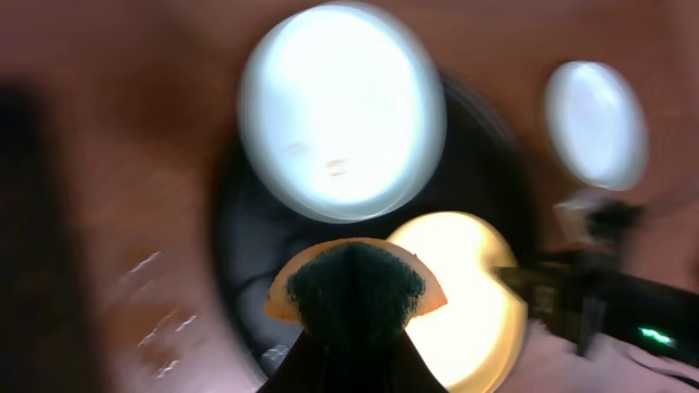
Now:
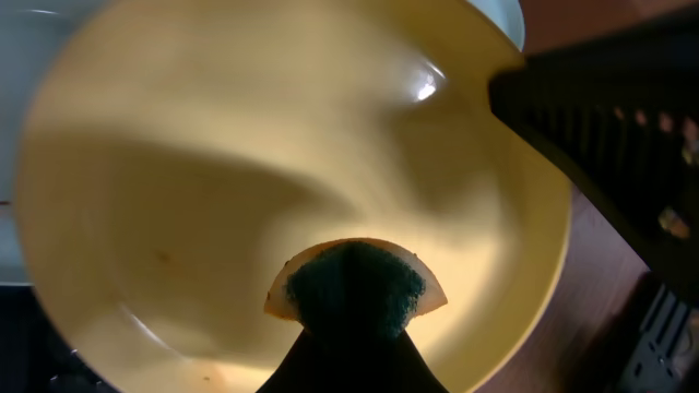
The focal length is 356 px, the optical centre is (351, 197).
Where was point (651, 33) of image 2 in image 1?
moved
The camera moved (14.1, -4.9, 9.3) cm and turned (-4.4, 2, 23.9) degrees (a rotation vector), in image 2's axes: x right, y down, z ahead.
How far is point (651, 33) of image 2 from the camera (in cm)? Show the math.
In image 1: it moved, so can't triangulate
Depth: about 7.7 cm
